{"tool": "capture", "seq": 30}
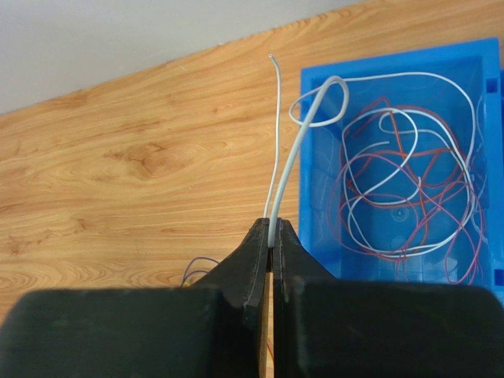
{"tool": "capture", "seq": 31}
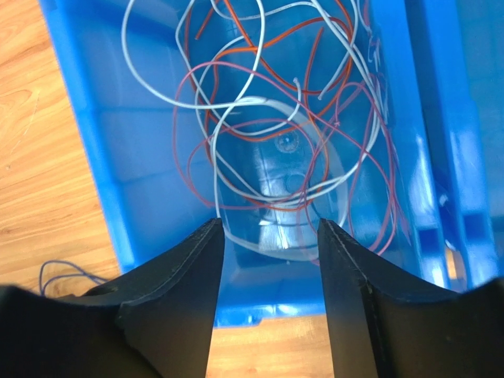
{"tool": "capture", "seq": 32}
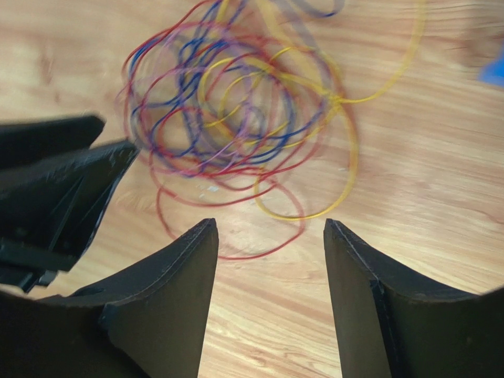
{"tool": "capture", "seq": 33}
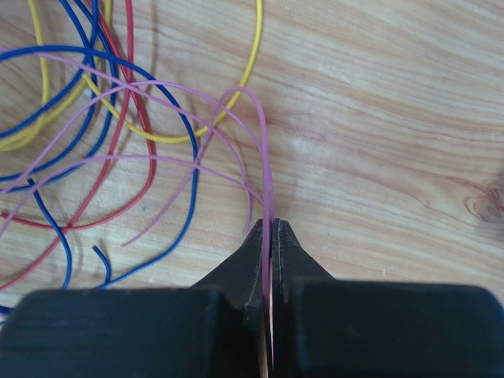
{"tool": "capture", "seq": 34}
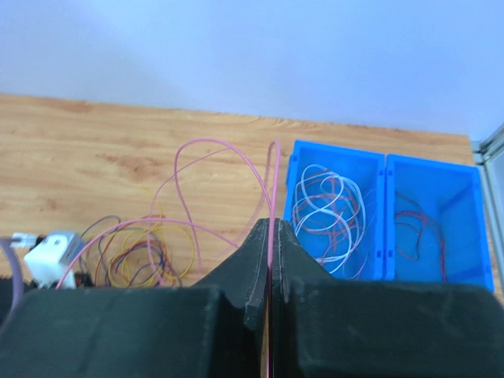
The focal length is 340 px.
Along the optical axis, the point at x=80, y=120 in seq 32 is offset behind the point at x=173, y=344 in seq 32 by fourteen centimetres.
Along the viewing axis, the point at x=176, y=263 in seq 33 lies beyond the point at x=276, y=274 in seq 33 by eight centimetres.
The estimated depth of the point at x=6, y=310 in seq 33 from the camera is seventeen centimetres.
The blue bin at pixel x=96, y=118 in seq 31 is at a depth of sixteen centimetres.
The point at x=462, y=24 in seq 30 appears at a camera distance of thirty-four centimetres.
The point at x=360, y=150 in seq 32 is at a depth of twenty-seven centimetres.
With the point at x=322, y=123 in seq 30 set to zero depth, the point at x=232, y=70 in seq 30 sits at eighteen centimetres.
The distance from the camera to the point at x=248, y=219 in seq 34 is sixty-two centimetres.
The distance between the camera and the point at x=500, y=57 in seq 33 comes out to thirteen centimetres.
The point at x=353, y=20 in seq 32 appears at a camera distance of twenty-five centimetres.
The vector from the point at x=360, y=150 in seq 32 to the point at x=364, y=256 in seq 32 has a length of eighteen centimetres.
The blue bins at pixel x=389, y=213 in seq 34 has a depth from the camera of fifty-one centimetres.
